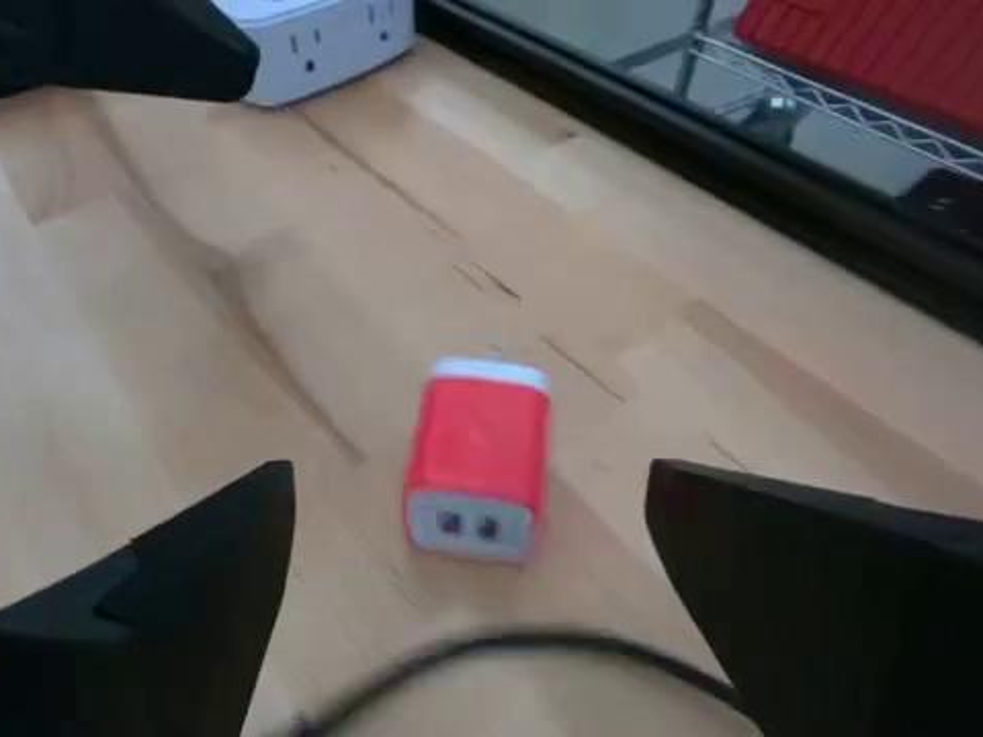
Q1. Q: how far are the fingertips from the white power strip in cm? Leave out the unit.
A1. 27.4

